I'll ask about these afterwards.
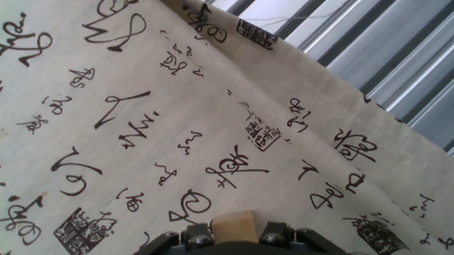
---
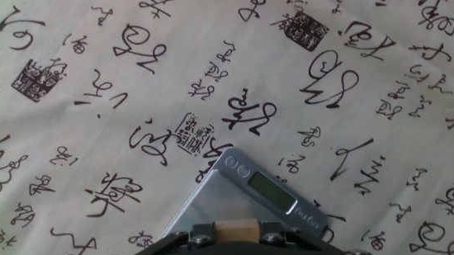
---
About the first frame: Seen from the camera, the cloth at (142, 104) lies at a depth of 29.9 cm.
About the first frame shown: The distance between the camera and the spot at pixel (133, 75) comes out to 30.0 cm.
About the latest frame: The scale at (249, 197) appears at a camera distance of 30.8 cm.
